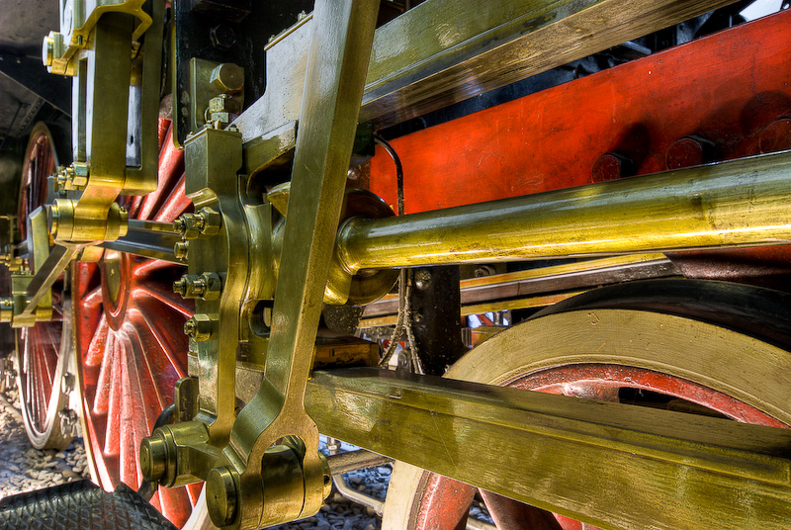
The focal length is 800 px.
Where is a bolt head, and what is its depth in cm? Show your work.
Position in the image: (153, 458)
Endpoints: (152, 482), (153, 435)
Span in pixels = √((153 − 152)² + (482 − 435)²) = 47 px
Real span ≈ 8.8 cm
Depth = focal length × real span / span in pixels = 800 × 8.8 / 47 = 149.8 cm
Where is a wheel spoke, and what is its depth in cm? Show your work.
Position in the image: (130, 413)
Endpoints: (126, 334), (130, 486)
Span in pixels = √((130 − 126)² + (486 − 334)²) = 152 px
Real span ≈ 57.4 cm
Depth = focal length × real span / span in pixels = 800 × 57.4 / 152 = 302.1 cm
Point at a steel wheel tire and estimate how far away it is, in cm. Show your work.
Position in the image: (43, 336)
Endpoints: (38, 126), (46, 446)
Span in pixels = √((46 − 38)² + (446 − 126)²) = 320 px
Real span ≈ 181.3 cm
Depth = focal length × real span / span in pixels = 800 × 181.3 / 320 = 453.2 cm
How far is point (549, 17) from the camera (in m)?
1.19
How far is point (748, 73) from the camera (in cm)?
124.9
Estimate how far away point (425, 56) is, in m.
1.35
